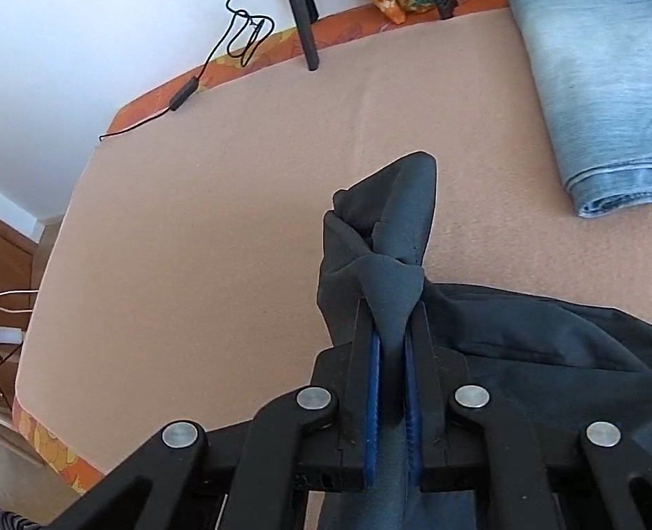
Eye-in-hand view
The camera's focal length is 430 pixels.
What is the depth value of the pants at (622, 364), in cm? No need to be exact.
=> About 19 cm from the camera.
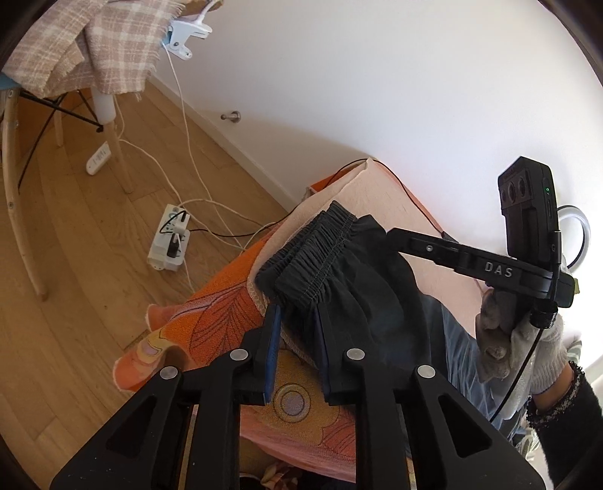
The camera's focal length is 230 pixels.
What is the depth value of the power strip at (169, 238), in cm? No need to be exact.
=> About 43 cm from the camera.
